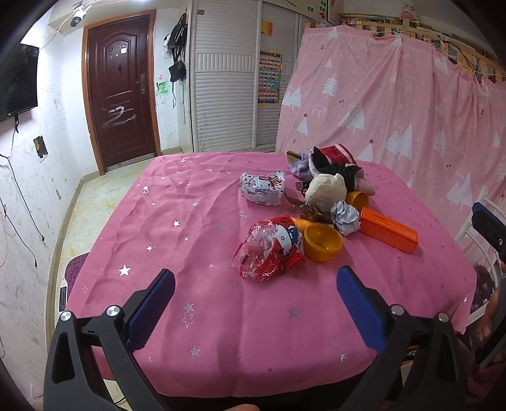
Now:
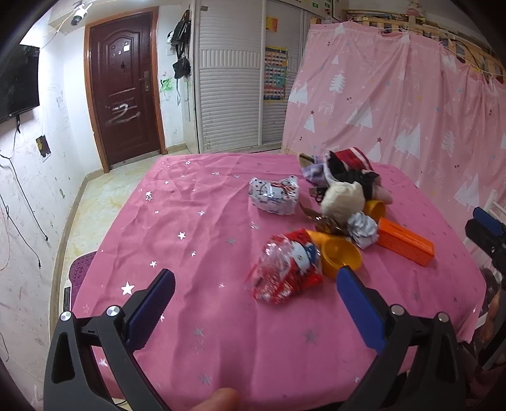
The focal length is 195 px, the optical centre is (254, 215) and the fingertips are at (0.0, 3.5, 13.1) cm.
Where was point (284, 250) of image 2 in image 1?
[268, 231]
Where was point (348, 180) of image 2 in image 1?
[331, 172]
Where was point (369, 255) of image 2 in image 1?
[352, 241]
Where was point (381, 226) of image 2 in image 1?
[363, 214]
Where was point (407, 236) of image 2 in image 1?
[390, 224]
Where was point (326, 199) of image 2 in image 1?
[309, 189]
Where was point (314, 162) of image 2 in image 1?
[301, 158]
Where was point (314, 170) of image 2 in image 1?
[300, 166]
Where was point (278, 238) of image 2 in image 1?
[263, 222]
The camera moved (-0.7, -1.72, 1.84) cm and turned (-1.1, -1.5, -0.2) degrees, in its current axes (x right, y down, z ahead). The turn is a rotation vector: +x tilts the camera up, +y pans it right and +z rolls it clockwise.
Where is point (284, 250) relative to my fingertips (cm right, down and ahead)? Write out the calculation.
Same point in image 1: (268, 231)
Lens distortion: small
Corrected for the turn = (268, 231) rotated by (1.1, 1.5, 0.2) degrees = (273, 227)
Parallax in y = 227 - 250 = -23 px
Pixels from centre = 227 - 215 = 12 px
Depth = (focal length * move down - pixels from centre * move ahead) / parallax = (195 * (-1.72) - 12 * 1.84) / (-23) = (-335.4 - 22.08) / (-23) = -357.48 / (-23) = 15.5 cm
Right of the camera = (x - centre x) * depth / focal length = (284 - 254) * 15.5 / 195 = 2.4 cm
Down from the camera = (y - centre y) * depth / focal length = (250 - 215) * 15.5 / 195 = 2.8 cm
Offset = (right, down, depth) - fingertips = (2.4, 2.8, 15.5) - (0.0, 3.5, 13.1) = (2.4, -0.7, 2.4) cm
Between the fingers? no
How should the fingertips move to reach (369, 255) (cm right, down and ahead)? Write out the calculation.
Same point in image 1: (352, 241)
Lens distortion: too large to triangulate
Depth by eye: about 19.0 cm
Right of the camera: about 13.2 cm
Down from the camera: about 4.5 cm
Offset = (right, down, depth) - fingertips = (13.2, 4.5, 19.0) - (0.0, 3.5, 13.1) = (13.2, 1.0, 5.9) cm
Between the fingers? no
